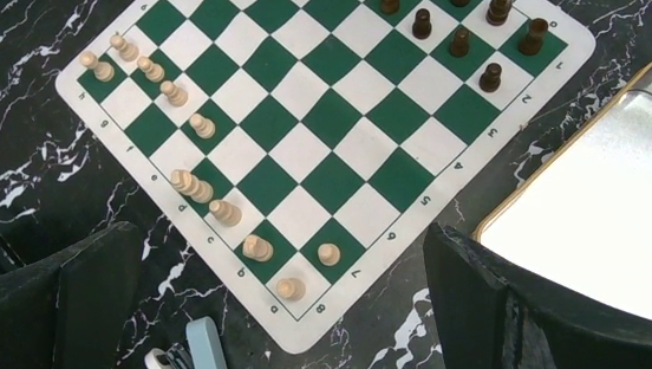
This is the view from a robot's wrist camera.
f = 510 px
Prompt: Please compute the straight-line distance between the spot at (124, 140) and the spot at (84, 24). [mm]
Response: 131

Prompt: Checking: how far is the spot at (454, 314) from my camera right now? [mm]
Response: 123

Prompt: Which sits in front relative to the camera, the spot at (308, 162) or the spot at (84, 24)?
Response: spot at (308, 162)

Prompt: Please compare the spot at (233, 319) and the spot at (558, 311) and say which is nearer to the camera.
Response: spot at (558, 311)

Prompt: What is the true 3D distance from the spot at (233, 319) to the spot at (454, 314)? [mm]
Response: 293

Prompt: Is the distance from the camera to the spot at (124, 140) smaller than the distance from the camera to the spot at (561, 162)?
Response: No

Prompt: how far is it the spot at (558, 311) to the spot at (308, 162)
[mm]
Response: 329

